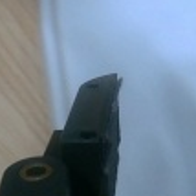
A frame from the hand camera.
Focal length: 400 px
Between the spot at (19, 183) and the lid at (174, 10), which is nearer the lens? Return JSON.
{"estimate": "spot at (19, 183)"}
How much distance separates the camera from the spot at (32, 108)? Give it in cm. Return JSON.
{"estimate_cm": 19.1}
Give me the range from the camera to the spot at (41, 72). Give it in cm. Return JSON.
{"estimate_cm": 19.6}
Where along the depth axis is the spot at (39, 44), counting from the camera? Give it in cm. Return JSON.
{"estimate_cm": 20.0}
